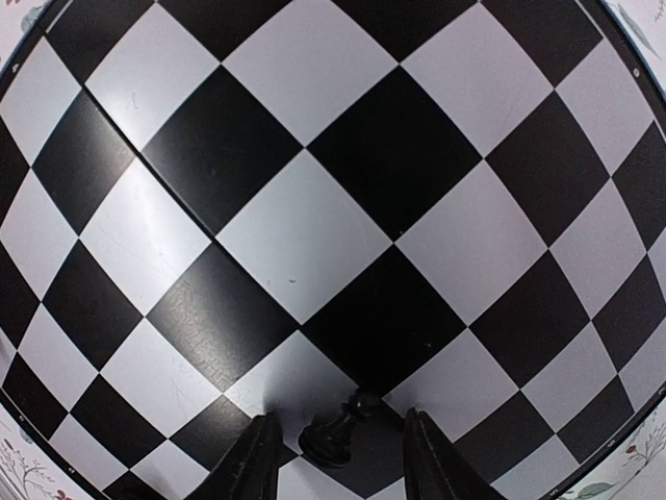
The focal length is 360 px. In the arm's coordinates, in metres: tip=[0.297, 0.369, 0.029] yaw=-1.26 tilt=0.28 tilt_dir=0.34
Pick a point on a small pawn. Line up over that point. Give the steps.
Small pawn: at (325, 442)
Spot straight below the gripper: (339, 429)
Offset right in the picture ≈ -0.004 m
Offset up in the picture ≈ -0.002 m
Picture right, in the arm's axes = (cos(yaw), sin(yaw)) = (cos(-1.26), sin(-1.26)) = (0.306, -0.952)
Picture up, in the arm's axes = (-sin(yaw), cos(yaw)) = (0.952, 0.306)
Move = offset right × picture right + offset up × picture up = -0.004 × (0.306, -0.952) + (-0.002) × (0.952, 0.306) = (-0.003, 0.003) m
Goal = tip + move = (0.297, 0.369) + (-0.003, 0.003) = (0.294, 0.372) m
Length of the move = √((-0.003)² + 0.003²) = 0.004 m
Lined up before moving (within 0.02 m)? 0.004 < 0.02, so yes
